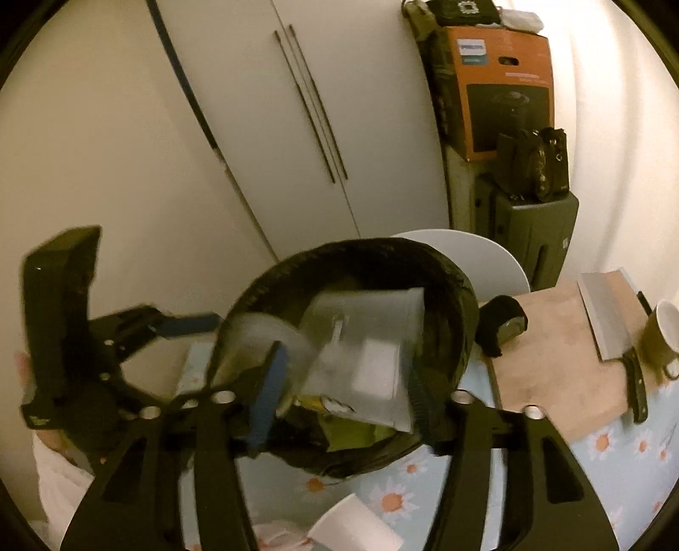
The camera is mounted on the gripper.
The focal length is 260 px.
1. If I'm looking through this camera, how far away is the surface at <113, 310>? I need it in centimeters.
It's roughly 37.2 centimeters from the lens.
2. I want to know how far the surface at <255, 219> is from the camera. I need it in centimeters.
Maybe 134.2 centimeters.
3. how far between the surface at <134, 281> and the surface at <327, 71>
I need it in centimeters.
My estimate is 101.6 centimeters.
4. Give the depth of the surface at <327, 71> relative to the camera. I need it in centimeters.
The depth is 81.1 centimeters.
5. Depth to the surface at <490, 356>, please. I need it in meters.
Roughly 0.293 meters from the viewpoint.
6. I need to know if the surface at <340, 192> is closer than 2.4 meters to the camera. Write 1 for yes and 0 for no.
1
